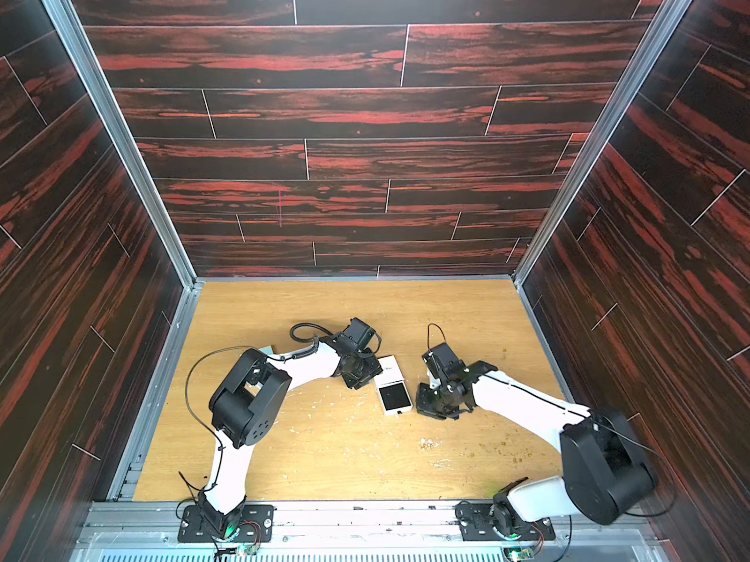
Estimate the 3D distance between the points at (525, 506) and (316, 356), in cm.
46.3
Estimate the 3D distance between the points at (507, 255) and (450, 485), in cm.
77.8
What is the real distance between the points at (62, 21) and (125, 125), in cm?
20.4
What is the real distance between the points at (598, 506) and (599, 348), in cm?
57.9
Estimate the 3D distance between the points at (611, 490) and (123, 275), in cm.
105.4
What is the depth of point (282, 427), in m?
0.90
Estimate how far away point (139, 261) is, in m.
0.96
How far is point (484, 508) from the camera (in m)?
0.77
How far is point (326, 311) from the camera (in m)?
1.14
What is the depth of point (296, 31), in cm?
69.3
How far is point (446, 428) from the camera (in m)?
0.89
